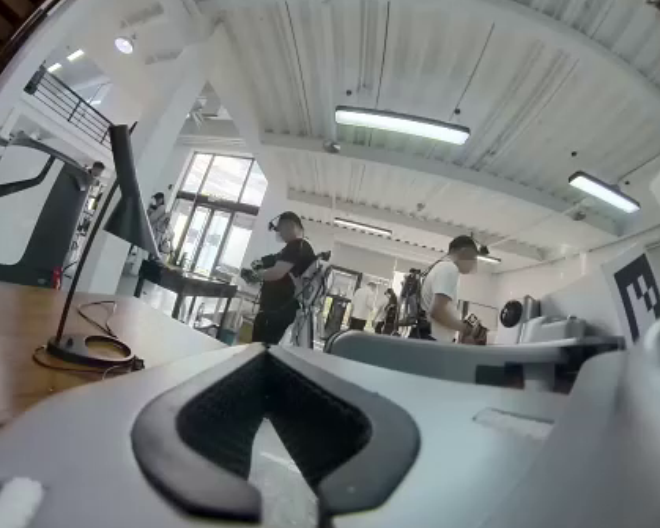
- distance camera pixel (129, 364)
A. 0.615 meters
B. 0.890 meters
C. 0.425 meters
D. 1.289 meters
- C
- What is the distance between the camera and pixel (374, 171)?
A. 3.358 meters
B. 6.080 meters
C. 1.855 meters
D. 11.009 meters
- A
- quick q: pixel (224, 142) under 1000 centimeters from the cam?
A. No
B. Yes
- B
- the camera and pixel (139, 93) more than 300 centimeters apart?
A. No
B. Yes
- B
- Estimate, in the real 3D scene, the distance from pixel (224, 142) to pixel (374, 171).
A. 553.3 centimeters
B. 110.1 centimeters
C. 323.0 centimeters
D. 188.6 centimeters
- A
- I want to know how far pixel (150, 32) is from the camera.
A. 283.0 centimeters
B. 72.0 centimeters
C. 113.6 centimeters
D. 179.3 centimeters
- A
